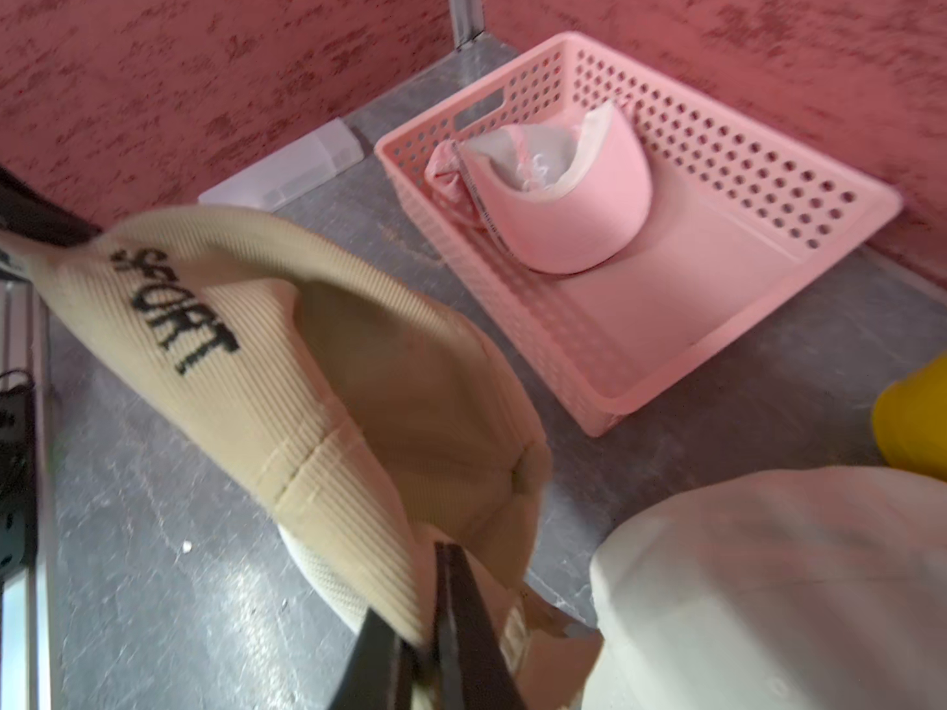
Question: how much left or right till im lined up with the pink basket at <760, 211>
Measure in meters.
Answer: 0.293m right.

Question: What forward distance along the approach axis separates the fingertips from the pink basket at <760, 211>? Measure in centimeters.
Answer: 32.1cm.

